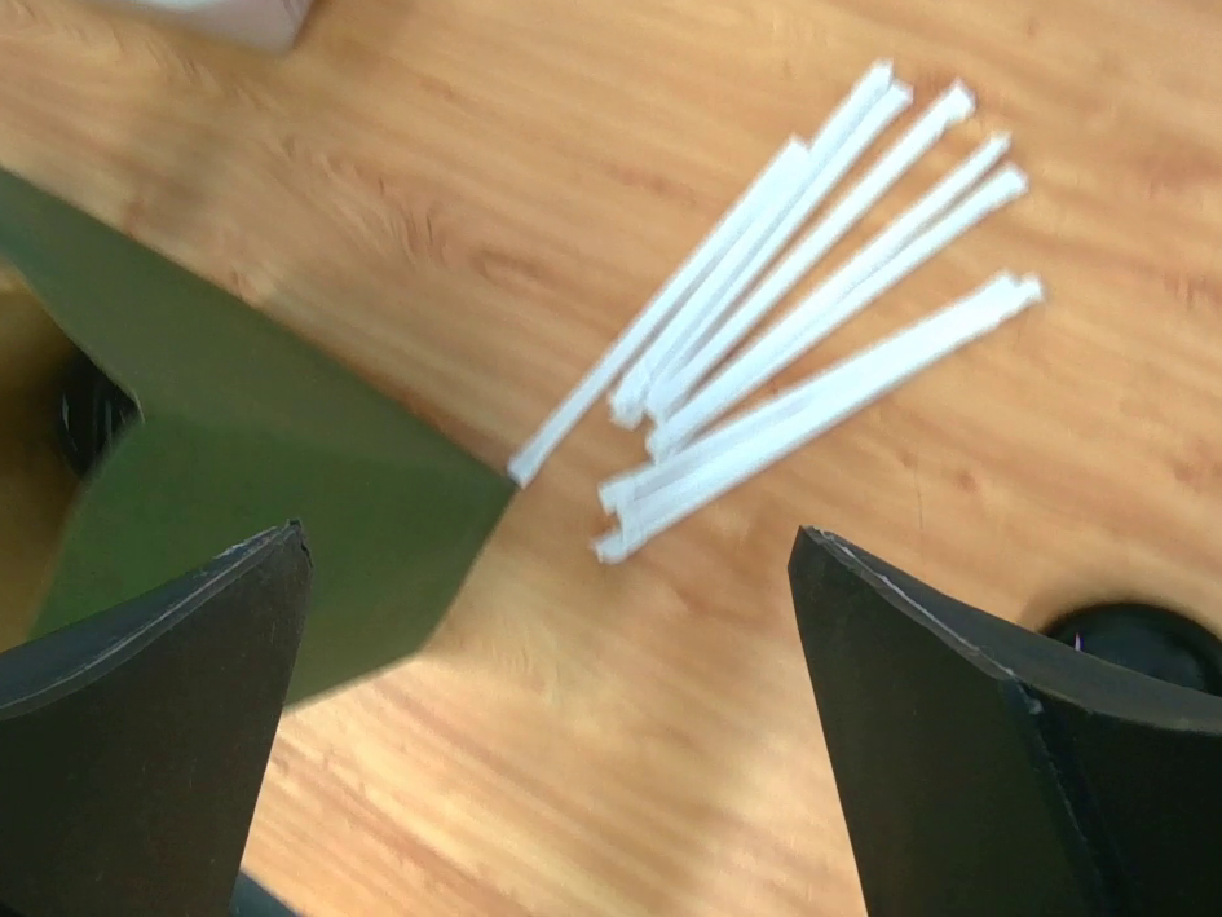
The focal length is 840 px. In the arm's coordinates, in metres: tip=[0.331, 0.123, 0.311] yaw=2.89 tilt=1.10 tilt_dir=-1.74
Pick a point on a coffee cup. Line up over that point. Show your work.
Coffee cup: pixel (93, 417)
Spot straight below the gripper: (647, 600)
Error right in the picture ≈ -0.260 m
Error up in the picture ≈ 0.087 m
Picture right, in the arm's axes = (cos(yaw), sin(yaw)) = (cos(2.89), sin(2.89)) = (-0.969, 0.249)
Picture up, in the arm's axes = (-sin(yaw), cos(yaw)) = (-0.249, -0.969)
Move = error right * picture right + error up * picture up = -0.260 * (-0.969, 0.249) + 0.087 * (-0.249, -0.969) = (0.230, -0.149) m
Target = tip + move = (0.331, 0.123) + (0.230, -0.149) = (0.561, -0.026) m
Length of the move = sqrt(0.230^2 + (-0.149)^2) = 0.274 m
Lined up before moving (within 0.02 m)? 0.274 >= 0.02, so no
